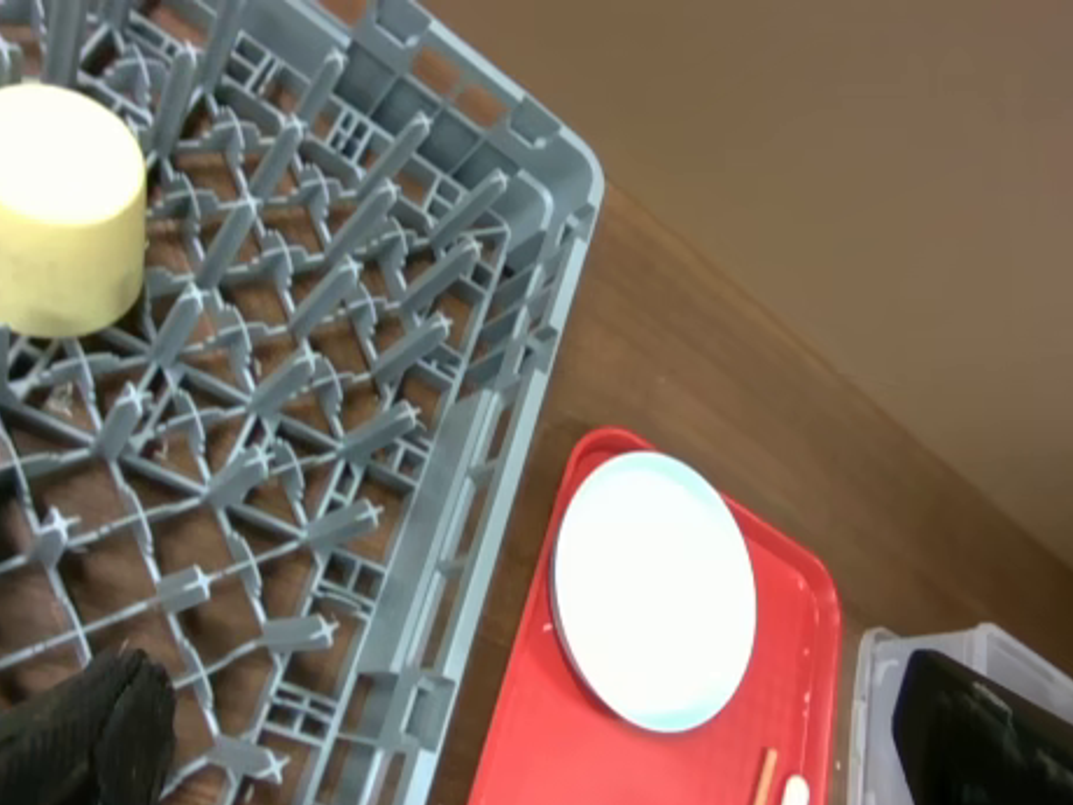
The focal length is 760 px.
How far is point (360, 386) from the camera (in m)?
0.43
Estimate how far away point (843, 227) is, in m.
0.60
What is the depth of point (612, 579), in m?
0.51
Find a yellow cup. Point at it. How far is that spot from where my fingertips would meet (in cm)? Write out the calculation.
Where the fingertips would meet: pixel (527, 690), depth ≈ 9.5 cm
Yellow cup: pixel (45, 201), depth ≈ 26.2 cm
Forward = object depth - fingertip depth = 26.2 - 9.5 = 16.7 cm
Right of the fingertips ≈ -17.0 cm
Down from the fingertips ≈ -11.1 cm
Straight-line distance = √(forward² + right² + down²) = √(16.7² + (-17.0)² + (-11.1)²) = 26.3 cm
